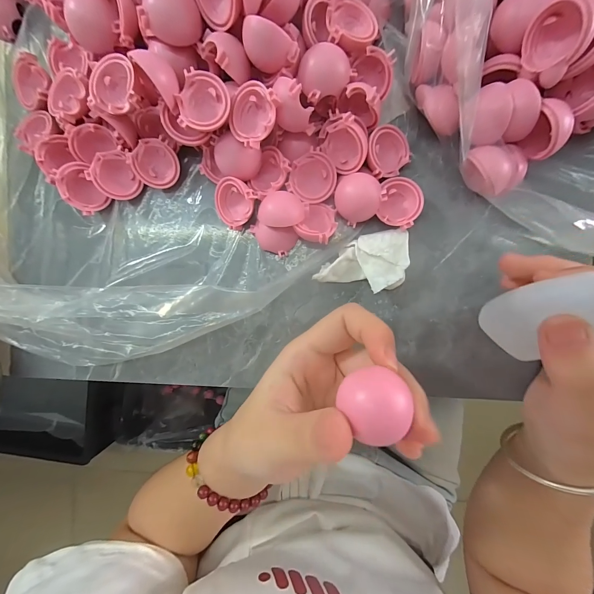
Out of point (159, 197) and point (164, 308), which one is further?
point (159, 197)

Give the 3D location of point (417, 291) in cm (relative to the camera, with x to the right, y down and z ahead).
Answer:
(8.2, -0.3, 19.7)

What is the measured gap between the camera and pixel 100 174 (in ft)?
0.621

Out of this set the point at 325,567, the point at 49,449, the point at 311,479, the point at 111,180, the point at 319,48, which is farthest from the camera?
the point at 49,449

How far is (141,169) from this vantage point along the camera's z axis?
0.189 m

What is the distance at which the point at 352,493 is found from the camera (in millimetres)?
296

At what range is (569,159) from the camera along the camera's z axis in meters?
0.188

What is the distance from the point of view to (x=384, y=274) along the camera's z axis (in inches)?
7.31

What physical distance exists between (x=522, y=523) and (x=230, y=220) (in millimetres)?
299

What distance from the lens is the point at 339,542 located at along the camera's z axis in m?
0.252

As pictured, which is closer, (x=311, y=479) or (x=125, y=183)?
(x=125, y=183)

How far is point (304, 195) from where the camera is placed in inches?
7.39

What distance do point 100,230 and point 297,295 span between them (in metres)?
0.145

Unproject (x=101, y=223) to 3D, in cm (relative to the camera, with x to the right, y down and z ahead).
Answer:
(-13.7, -5.2, 20.4)

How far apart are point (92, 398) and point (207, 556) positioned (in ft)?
2.094

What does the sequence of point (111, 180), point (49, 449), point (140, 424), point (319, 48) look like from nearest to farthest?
point (319, 48)
point (111, 180)
point (49, 449)
point (140, 424)

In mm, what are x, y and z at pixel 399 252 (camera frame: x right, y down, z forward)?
(66, -29, 187)

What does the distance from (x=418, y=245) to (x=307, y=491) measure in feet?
0.871

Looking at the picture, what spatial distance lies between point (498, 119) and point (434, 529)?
1.272ft

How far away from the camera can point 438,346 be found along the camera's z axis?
200 mm

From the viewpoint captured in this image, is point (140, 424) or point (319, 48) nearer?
point (319, 48)

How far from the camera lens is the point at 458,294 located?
196 mm

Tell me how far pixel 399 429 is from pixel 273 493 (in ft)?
0.833
